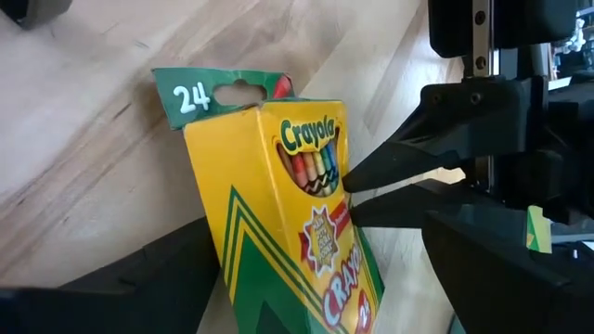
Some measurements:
**what sideways move puts the gripper in line with the box at [279, 213] (metres)?**
0.015 m to the left.

